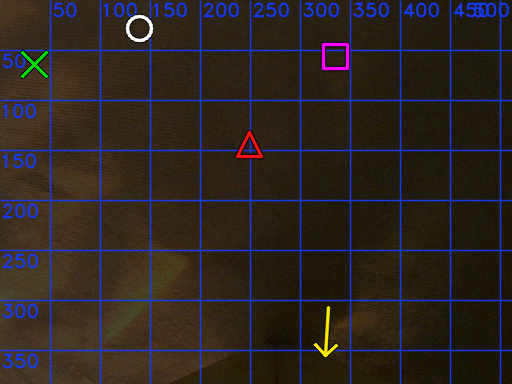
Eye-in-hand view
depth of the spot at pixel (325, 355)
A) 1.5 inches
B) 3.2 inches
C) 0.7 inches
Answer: B) 3.2 inches
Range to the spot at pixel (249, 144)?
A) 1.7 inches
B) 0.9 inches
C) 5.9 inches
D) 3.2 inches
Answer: D) 3.2 inches
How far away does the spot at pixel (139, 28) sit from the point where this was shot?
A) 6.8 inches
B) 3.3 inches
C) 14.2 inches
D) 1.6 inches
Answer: B) 3.3 inches
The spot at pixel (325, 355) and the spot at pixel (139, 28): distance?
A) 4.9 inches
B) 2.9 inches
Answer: B) 2.9 inches
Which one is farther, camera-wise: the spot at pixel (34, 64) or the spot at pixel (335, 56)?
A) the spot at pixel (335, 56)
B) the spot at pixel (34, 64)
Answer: B) the spot at pixel (34, 64)
